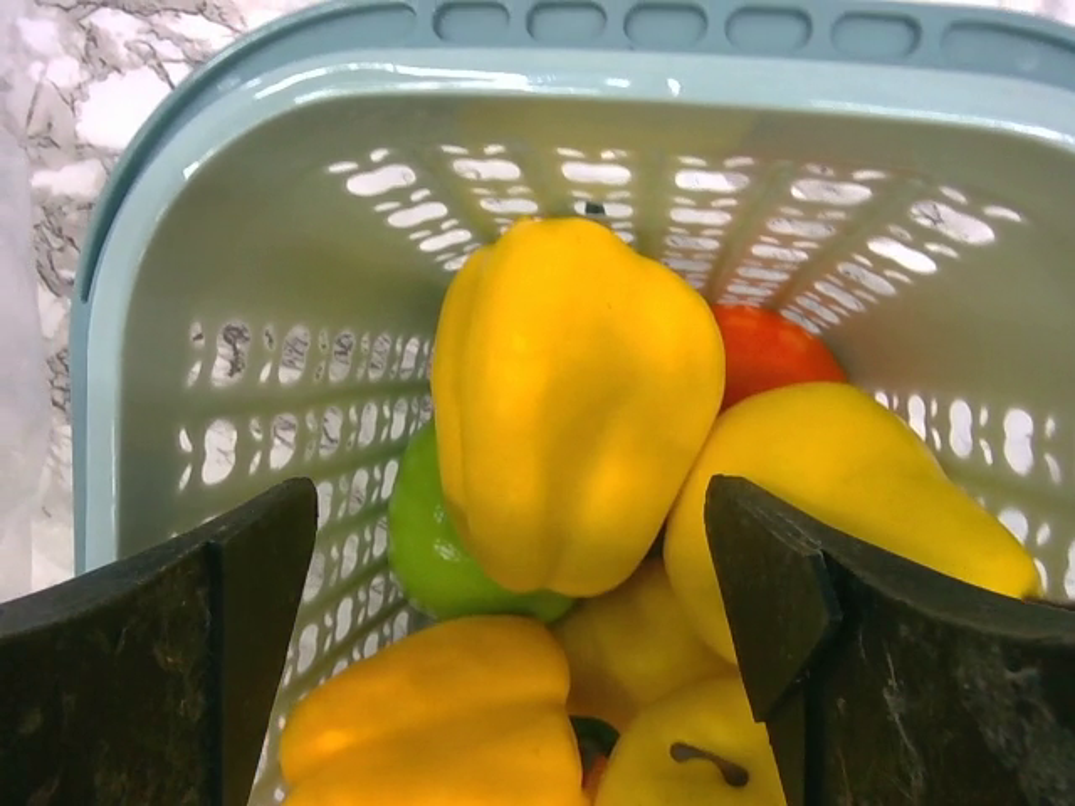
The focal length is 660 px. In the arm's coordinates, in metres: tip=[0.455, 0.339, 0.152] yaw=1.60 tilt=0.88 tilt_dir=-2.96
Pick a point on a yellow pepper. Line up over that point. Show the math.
Yellow pepper: pixel (576, 378)
Spot straight below the gripper: (510, 487)
Error right in the picture ≈ 0.015 m
Error up in the picture ≈ 0.024 m
Picture right, in the arm's axes = (cos(yaw), sin(yaw)) = (cos(1.60), sin(1.60)) = (-0.029, 1.000)
Picture up, in the arm's axes = (-sin(yaw), cos(yaw)) = (-1.000, -0.029)
Move = error right * picture right + error up * picture up = 0.015 * (-0.029, 1.000) + 0.024 * (-1.000, -0.029) = (-0.024, 0.014) m
Goal = tip + move = (0.455, 0.339) + (-0.024, 0.014) = (0.431, 0.353) m
Distance to move = sqrt((-0.024)^2 + 0.014^2) = 0.028 m
Lined up before the move (within 0.02 m)? 0.028 >= 0.02, so no
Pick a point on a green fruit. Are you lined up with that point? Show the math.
Green fruit: pixel (445, 583)
Spot straight below the gripper: (510, 487)
Error right in the picture ≈ -0.030 m
Error up in the picture ≈ -0.036 m
Picture right, in the arm's axes = (cos(yaw), sin(yaw)) = (cos(1.60), sin(1.60)) = (-0.029, 1.000)
Picture up, in the arm's axes = (-sin(yaw), cos(yaw)) = (-1.000, -0.029)
Move = error right * picture right + error up * picture up = -0.030 * (-0.029, 1.000) + (-0.036) * (-1.000, -0.029) = (0.037, -0.029) m
Goal = tip + move = (0.455, 0.339) + (0.037, -0.029) = (0.492, 0.310) m
Distance to move = sqrt(0.037^2 + (-0.029)^2) = 0.047 m
Lined up (within 0.02 m)? 0.047 >= 0.02, so no
